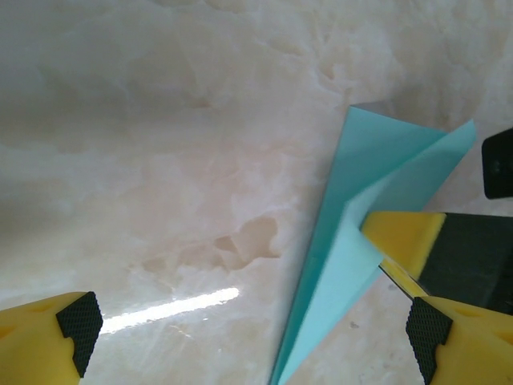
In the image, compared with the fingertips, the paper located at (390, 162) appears higher.
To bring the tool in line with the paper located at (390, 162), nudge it right.
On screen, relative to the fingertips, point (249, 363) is lower.
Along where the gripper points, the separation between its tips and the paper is 5.7in.
